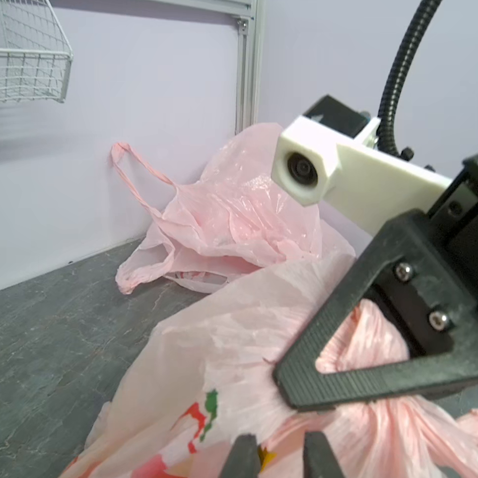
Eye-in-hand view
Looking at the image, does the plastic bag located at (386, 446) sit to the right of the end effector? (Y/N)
Y
